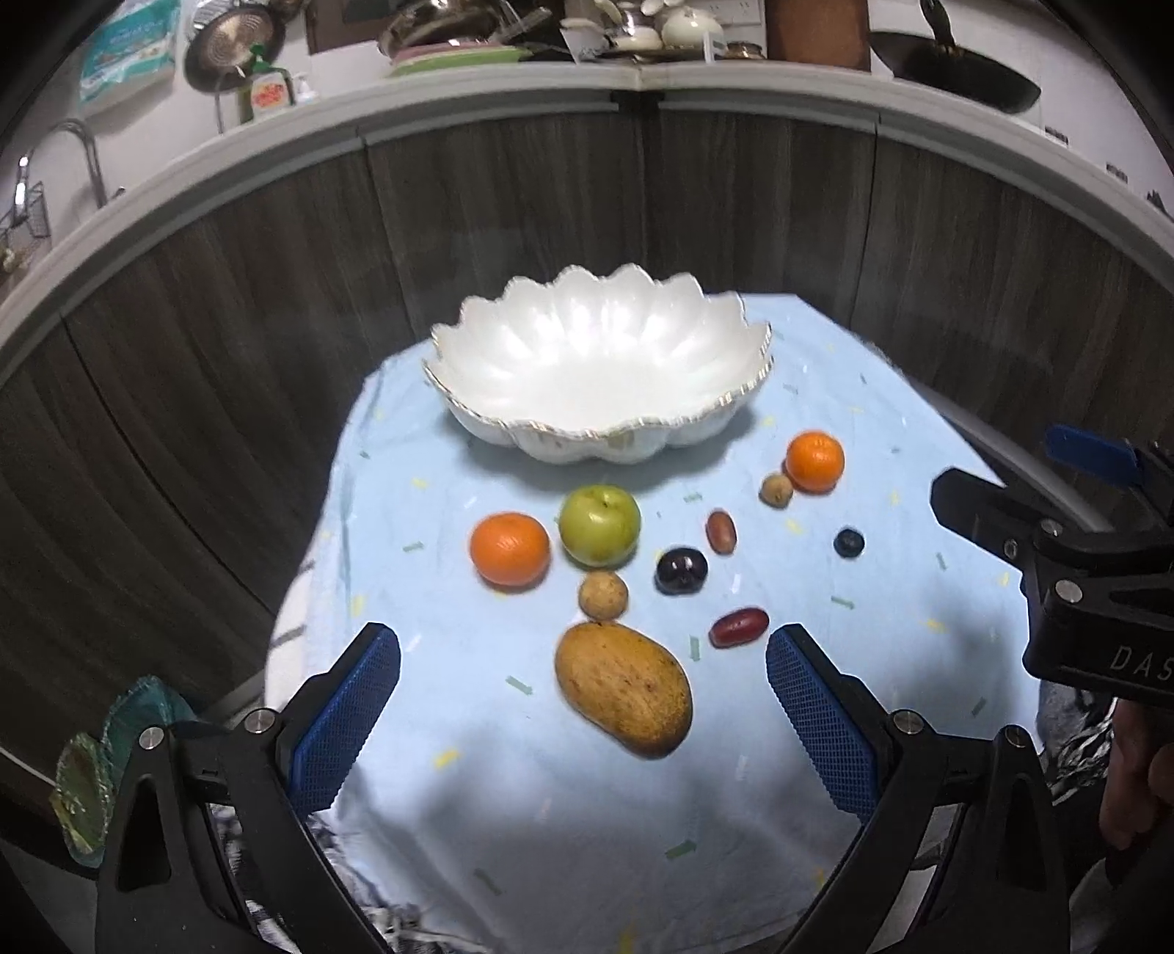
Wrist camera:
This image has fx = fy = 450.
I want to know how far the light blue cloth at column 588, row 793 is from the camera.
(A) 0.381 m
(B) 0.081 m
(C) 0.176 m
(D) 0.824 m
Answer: C
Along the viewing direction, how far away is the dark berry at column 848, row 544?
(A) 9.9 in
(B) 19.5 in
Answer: A
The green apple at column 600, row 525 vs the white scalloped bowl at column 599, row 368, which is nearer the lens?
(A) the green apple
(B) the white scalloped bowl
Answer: A
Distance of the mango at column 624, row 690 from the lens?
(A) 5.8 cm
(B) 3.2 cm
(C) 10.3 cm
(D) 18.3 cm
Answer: D
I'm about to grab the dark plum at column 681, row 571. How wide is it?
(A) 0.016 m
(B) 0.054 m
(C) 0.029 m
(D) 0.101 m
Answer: C
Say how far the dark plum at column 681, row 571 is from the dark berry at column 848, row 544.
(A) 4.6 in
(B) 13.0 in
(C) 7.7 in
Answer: A
